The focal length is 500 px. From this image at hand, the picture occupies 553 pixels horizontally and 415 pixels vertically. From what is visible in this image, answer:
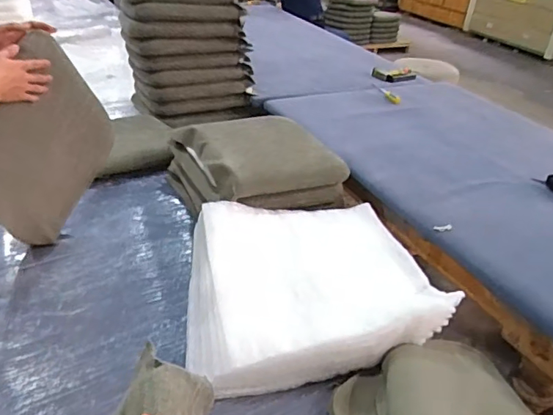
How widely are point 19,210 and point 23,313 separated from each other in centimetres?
24.2

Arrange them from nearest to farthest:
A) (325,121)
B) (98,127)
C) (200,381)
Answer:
(200,381), (98,127), (325,121)

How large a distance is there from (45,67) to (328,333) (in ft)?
2.786

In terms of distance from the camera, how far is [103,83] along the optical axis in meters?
2.511

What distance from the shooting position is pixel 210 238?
1264 millimetres

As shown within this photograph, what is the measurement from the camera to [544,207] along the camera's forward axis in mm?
1475

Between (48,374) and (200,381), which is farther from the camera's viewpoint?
(48,374)

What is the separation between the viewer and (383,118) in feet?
6.627

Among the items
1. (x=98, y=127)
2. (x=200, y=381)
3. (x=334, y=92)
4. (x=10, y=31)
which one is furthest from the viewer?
(x=334, y=92)

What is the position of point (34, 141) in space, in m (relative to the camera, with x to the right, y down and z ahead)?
(-0.574, -0.158, 1.196)

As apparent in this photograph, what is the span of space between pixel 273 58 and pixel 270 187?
138.9 centimetres

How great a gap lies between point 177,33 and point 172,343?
1297 millimetres

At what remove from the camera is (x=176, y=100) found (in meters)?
2.071

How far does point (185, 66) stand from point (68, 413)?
1.434m

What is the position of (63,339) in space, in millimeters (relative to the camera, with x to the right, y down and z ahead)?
(-463, 288, 1094)

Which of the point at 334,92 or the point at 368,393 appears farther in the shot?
the point at 334,92

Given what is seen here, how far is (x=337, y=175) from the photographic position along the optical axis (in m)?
1.510

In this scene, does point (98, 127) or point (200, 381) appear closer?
point (200, 381)

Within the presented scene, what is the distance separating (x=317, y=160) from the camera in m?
1.510

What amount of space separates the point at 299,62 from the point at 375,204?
1.287 m

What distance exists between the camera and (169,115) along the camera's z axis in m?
2.088

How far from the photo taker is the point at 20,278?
4.122ft

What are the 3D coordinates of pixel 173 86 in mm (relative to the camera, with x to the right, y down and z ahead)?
(-418, -492, 2041)
